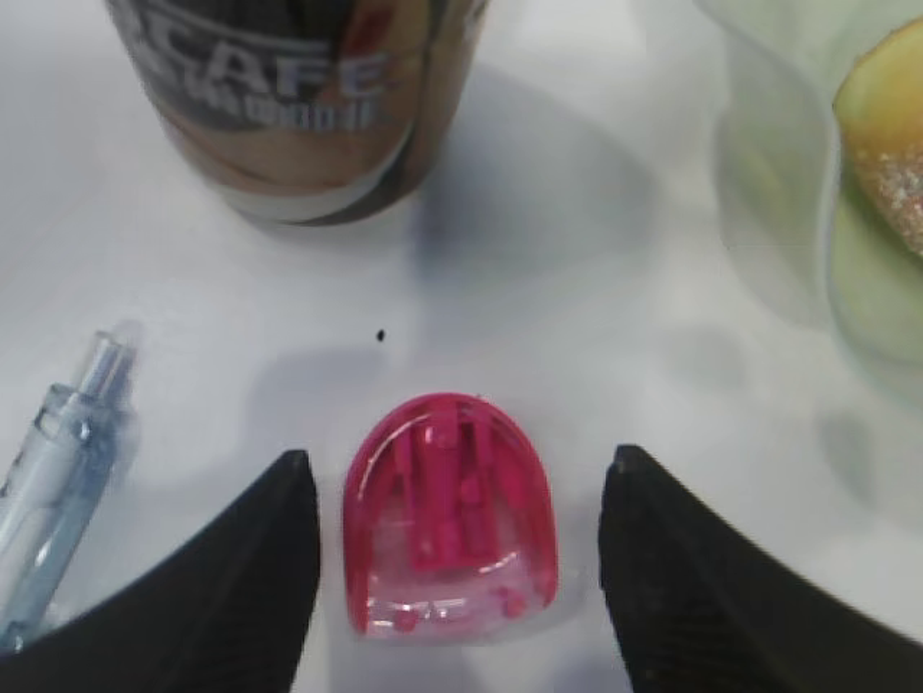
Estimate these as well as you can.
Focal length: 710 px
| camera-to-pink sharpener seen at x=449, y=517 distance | 4.9 inches |
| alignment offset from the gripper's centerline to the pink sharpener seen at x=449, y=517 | 0.1 inches to the left, 0.4 inches down |
